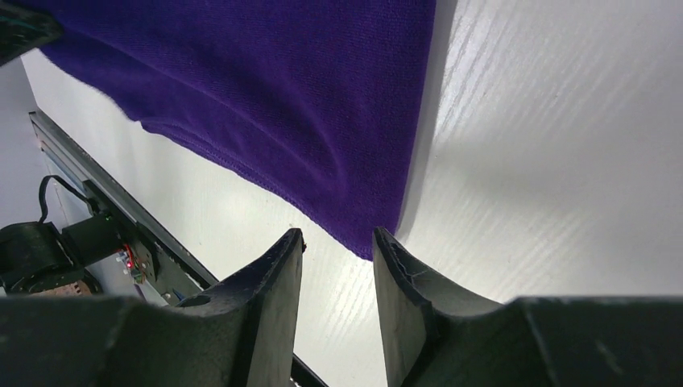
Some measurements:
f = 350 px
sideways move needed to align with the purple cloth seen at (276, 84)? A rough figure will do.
left: 33 millimetres
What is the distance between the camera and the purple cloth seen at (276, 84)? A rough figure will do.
about 188 millimetres
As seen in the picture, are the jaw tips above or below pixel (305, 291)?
above
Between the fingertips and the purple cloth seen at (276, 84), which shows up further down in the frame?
the fingertips
